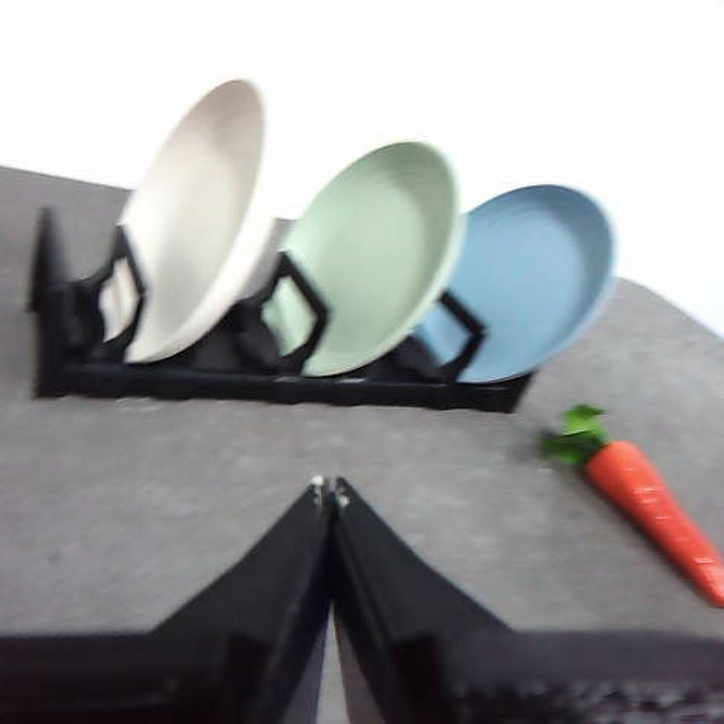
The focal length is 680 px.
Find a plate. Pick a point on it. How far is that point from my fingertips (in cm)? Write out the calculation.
Where the fingertips would meet: pixel (329, 501), depth: about 13.3 cm
Plate: pixel (534, 270), depth: about 60.1 cm
Ahead = object depth - fingertip depth = 60.1 - 13.3 = 46.8 cm
Right of the fingertips: about 18.0 cm
Down from the fingertips: about -10.8 cm
Straight-line distance = sqrt(ahead^2 + right^2 + down^2) = sqrt(46.8^2 + 18.0^2 + (-10.8)^2) = 51.3 cm
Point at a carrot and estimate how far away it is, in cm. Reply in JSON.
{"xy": [617, 468], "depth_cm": 52.5}
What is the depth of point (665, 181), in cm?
108.2
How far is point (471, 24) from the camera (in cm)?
82.1
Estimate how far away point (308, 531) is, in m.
0.11
